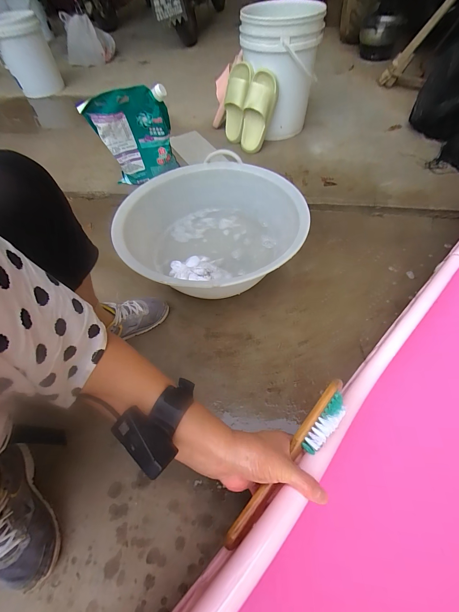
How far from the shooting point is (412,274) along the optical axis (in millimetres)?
799

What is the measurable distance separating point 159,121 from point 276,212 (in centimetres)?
49.9

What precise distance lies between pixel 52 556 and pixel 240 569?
0.414 metres

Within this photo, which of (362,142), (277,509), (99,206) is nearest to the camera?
(277,509)

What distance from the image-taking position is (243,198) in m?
0.954

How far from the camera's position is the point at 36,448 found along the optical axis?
53.9 centimetres

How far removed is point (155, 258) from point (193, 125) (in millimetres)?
925

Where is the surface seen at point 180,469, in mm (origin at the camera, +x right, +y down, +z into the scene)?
(-100, 331, 544)

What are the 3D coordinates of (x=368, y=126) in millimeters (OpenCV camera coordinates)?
(654, -846, 1266)

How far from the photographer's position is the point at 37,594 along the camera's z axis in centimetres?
45.1

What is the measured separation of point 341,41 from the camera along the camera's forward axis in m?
1.851

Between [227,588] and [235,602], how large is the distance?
1.1 cm

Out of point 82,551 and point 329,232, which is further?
point 329,232

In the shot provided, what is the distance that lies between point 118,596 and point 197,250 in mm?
785

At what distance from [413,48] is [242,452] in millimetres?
2054

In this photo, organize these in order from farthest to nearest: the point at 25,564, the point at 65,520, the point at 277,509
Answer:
the point at 65,520 → the point at 25,564 → the point at 277,509

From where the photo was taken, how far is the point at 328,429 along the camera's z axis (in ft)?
1.139

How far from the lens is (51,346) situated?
265mm

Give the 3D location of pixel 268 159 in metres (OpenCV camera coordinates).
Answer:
(0.169, -0.637, 1.173)

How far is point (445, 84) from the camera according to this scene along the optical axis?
1154mm

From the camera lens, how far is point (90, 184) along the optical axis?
1.115 metres

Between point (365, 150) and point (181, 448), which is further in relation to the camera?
point (365, 150)

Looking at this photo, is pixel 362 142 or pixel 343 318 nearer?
pixel 343 318
